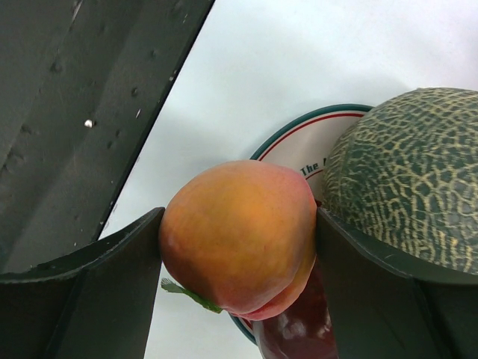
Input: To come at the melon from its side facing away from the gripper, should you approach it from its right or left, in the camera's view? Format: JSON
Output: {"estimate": "right"}
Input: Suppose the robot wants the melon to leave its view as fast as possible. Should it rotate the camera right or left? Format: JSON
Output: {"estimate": "left"}
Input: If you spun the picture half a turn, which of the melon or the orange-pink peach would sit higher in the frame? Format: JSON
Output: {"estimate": "the orange-pink peach"}
